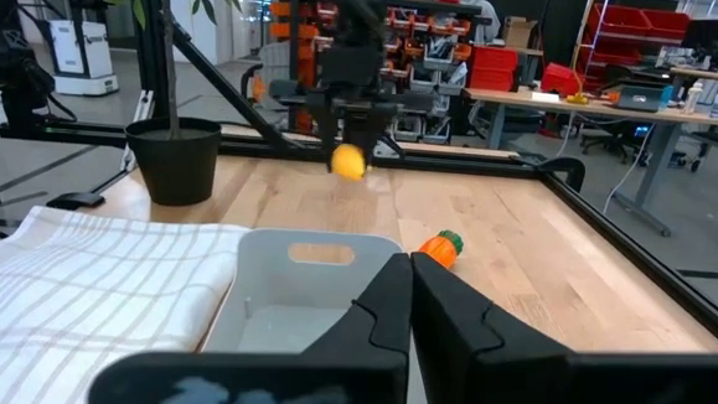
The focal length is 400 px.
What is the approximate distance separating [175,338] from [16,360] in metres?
0.098

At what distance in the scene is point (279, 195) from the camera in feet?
1.918

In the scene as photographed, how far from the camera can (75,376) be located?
0.265 m

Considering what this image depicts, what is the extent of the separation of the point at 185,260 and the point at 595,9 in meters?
4.045

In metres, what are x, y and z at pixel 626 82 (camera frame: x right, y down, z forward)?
(1.394, -0.623, 2.030)

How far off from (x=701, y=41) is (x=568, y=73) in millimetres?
2194

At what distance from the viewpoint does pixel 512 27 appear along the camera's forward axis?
3.336m

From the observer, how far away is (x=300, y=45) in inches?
95.88

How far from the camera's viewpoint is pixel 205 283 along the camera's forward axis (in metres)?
0.365

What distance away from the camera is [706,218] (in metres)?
2.564

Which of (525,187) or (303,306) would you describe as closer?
(303,306)

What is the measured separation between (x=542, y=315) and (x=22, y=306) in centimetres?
45.1

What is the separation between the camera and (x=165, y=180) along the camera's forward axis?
0.502m

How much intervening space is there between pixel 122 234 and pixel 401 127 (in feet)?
6.134

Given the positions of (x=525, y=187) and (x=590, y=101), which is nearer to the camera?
(x=525, y=187)

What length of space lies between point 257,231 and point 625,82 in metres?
2.334

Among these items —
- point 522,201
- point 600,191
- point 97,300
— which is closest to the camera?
point 97,300

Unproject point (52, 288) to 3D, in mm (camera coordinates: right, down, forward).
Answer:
(-259, 73, 341)

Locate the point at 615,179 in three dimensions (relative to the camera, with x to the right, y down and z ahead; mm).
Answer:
(1974, -177, 3013)

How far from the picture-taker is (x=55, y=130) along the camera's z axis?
696mm

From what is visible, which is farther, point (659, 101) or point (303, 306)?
point (659, 101)

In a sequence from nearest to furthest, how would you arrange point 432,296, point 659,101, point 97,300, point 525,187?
point 432,296
point 97,300
point 525,187
point 659,101

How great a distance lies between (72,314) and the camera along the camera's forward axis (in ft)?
1.036
